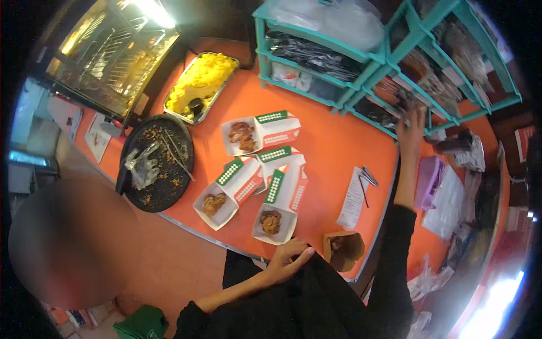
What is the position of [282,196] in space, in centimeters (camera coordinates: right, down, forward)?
(2.5, 6.2, 50.8)

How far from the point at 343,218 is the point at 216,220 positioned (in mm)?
427

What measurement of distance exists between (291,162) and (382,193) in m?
0.383

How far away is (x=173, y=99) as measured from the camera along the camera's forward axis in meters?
0.516

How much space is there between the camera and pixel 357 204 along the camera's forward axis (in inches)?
22.13

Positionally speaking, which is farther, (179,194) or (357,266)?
(357,266)

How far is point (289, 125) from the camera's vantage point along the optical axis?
53.5 centimetres

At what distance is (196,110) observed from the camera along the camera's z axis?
562 mm

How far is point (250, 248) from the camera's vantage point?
0.626 metres

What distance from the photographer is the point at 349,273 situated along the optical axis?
21.93 inches

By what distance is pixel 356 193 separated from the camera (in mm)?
567

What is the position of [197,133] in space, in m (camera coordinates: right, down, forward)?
(-0.273, -0.149, 0.560)

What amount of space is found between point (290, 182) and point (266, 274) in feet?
0.886

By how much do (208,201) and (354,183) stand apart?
496mm

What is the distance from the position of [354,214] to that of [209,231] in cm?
53.7

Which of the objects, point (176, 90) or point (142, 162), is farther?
point (176, 90)

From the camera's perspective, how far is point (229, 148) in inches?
21.74

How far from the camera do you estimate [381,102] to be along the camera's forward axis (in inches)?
16.63

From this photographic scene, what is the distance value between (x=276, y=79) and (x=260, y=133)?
0.209 m

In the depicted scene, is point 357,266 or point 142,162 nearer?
point 142,162

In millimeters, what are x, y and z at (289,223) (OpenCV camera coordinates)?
(47, 154, 540)
